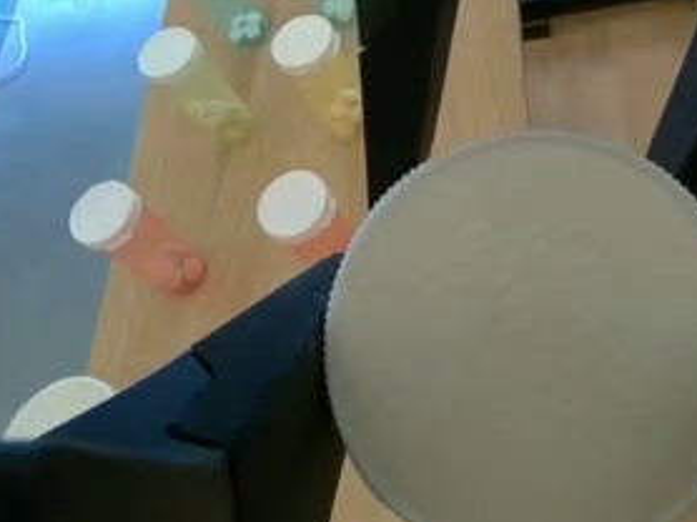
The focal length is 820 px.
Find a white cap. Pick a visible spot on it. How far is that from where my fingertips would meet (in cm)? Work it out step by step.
Where the fingertips would meet: at (532, 299), depth ≈ 11.0 cm
White cap: at (297, 207), depth ≈ 29.3 cm
Forward = object depth - fingertip depth = 29.3 - 11.0 = 18.3 cm
Right of the fingertips ≈ -6.8 cm
Down from the fingertips ≈ -0.1 cm
Straight-line distance = √(forward² + right² + down²) = √(18.3² + (-6.8)² + (-0.1)²) = 19.5 cm
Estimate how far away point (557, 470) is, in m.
0.093
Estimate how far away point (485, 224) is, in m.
0.097
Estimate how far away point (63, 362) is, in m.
1.452
